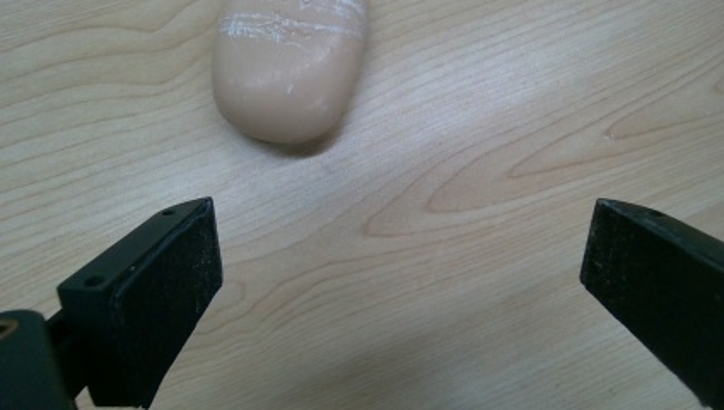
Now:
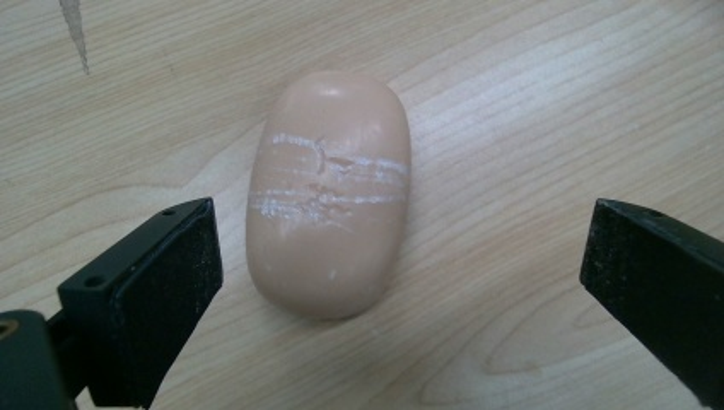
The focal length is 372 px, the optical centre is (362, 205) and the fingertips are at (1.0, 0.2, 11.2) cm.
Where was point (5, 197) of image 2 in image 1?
out of view
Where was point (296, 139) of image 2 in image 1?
out of view
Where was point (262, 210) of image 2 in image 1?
[228, 32]
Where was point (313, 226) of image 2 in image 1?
[274, 45]
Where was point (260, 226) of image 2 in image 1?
[226, 45]
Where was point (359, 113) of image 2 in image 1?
out of view
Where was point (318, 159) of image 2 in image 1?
out of view
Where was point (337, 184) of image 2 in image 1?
[299, 11]
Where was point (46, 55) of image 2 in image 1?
out of view
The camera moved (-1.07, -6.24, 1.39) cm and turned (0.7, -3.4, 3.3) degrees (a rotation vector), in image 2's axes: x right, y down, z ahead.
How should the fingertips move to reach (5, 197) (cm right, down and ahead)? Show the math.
In image 1: out of view, so can't triangulate
Estimated depth ≈ 15.7 cm
Right of the camera = (x − centre x) × depth / focal length = (5 − 362) × 15.7 / 372 = -15.1 cm
Down from the camera = (y − centre y) × depth / focal length = (197 − 205) × 15.7 / 372 = -0.3 cm
From the fingertips = (right, down, depth) − fingertips = (-15.1, -0.3, 15.7) − (1.0, 0.2, 11.2) = (-16.1, -0.5, 4.5) cm
Between the fingers? no
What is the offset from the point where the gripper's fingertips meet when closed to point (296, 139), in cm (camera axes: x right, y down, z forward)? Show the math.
In image 1: out of view, so can't triangulate
Estimated depth ≈ 13.0 cm
Right of the camera = (x − centre x) × depth / focal length = (296 − 362) × 13.0 / 372 = -2.3 cm
Down from the camera = (y − centre y) × depth / focal length = (139 − 205) × 13.0 / 372 = -2.3 cm
From the fingertips = (right, down, depth) − fingertips = (-2.3, -2.3, 13.0) − (1.0, 0.2, 11.2) = (-3.3, -2.5, 1.8) cm
Between the fingers? no
